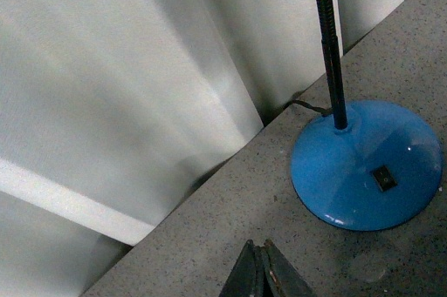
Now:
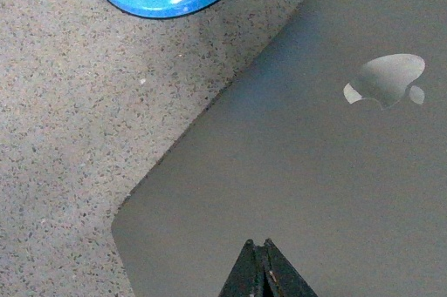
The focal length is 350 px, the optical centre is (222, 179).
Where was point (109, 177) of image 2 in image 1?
out of view
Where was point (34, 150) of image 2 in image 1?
out of view
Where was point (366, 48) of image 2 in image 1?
out of view
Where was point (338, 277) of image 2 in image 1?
out of view
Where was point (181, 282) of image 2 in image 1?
out of view
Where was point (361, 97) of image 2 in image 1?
out of view
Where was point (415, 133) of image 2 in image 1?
out of view
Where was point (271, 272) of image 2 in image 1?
on the gripper
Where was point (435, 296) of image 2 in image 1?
out of view
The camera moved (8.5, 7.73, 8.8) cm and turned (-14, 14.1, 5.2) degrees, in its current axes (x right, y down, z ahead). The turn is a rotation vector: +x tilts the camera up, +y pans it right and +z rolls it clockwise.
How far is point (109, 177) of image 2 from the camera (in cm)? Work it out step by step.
Match in image 1: out of view, so can't triangulate
Depth by eye ≈ 24.2 cm
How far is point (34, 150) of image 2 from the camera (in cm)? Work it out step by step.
Match in image 1: out of view, so can't triangulate
Depth by eye ≈ 25.7 cm
